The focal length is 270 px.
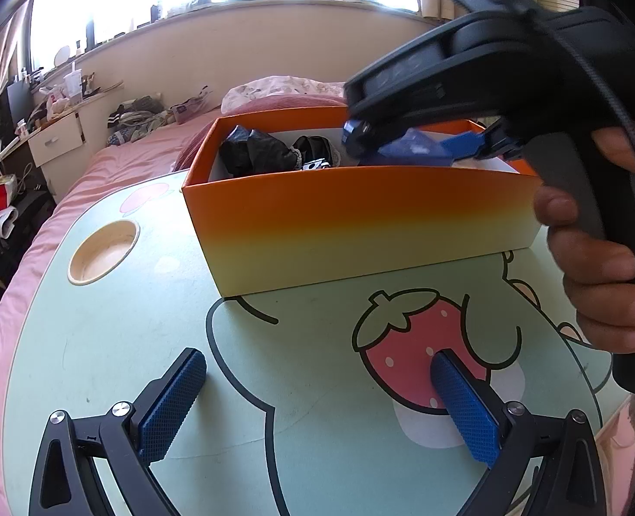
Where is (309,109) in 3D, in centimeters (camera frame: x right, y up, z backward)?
(-0.7, 12.0, -19.0)

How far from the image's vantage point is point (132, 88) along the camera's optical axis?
36.37 inches

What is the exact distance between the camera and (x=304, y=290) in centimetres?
14.2

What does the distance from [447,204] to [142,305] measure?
0.179m

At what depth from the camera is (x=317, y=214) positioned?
0.375 ft

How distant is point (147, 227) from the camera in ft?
0.610

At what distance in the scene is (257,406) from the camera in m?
0.096

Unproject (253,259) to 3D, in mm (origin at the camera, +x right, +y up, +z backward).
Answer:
(-30, 0, -124)

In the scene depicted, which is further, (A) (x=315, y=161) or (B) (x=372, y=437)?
(A) (x=315, y=161)

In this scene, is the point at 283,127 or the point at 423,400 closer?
the point at 423,400

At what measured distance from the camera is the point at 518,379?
0.100m

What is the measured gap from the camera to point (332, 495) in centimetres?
6.9

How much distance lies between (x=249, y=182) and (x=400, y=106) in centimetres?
6.5

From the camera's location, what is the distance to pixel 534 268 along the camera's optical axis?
6.30 inches

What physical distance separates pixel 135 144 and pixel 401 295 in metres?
1.223

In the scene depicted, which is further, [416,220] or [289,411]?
[416,220]

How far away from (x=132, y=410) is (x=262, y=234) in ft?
0.288

